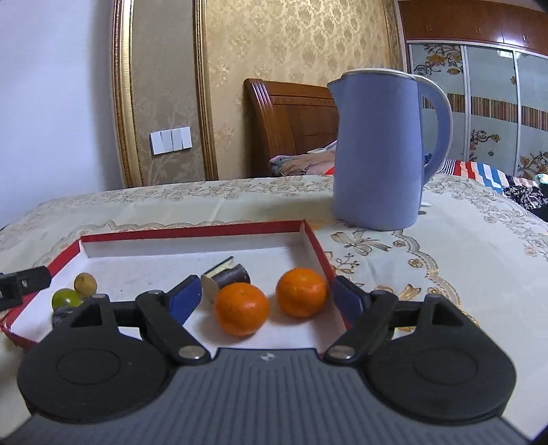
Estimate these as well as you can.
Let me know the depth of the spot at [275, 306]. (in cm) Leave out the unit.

22.1

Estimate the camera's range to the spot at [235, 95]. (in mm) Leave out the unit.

1134

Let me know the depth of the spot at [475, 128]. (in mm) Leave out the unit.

2238

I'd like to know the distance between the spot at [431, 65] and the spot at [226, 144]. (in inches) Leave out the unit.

120.9

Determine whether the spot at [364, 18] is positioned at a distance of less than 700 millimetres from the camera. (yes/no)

No

